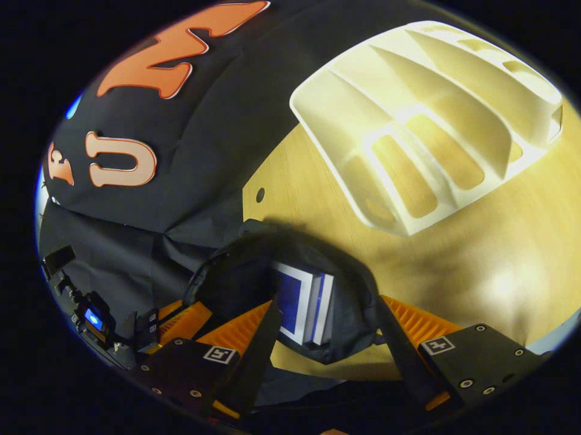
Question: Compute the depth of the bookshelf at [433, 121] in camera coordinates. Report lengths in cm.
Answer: Roughly 21.5 centimeters.

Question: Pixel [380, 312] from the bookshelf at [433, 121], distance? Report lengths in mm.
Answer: Roughly 327 millimeters.

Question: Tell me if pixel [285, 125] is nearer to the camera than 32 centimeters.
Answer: Nope.

